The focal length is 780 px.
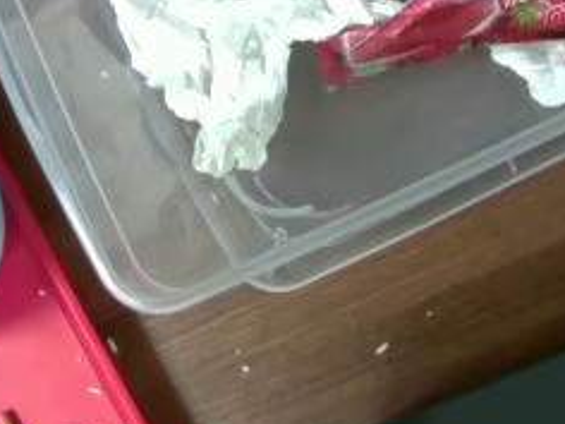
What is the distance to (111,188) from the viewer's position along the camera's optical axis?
0.803 ft

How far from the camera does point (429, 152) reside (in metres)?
0.30

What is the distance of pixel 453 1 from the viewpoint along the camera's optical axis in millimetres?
274

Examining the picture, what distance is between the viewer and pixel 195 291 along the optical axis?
0.23m

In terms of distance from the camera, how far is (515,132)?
0.30m

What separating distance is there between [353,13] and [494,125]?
0.07 metres

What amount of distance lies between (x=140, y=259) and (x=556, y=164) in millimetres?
164

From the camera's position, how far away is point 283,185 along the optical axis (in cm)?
31.6

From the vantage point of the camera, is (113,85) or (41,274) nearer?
(113,85)

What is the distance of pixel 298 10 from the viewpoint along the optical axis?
0.29 metres

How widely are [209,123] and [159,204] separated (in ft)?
0.13

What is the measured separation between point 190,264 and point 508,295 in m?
0.12

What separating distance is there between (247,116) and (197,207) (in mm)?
45

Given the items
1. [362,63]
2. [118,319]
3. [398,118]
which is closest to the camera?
[362,63]

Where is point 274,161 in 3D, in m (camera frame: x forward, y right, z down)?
(0.316, -0.003, -0.021)

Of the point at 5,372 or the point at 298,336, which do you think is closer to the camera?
the point at 298,336

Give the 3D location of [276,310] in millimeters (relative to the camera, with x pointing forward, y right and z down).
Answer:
(319, -2, 40)

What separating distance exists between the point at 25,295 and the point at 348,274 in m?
0.14

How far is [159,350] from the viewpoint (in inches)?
12.99

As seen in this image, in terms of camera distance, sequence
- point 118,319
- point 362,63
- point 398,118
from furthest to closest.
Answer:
1. point 118,319
2. point 398,118
3. point 362,63

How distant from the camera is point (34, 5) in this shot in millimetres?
256

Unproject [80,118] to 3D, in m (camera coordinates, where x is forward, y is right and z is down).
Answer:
(0.250, -0.063, -0.030)
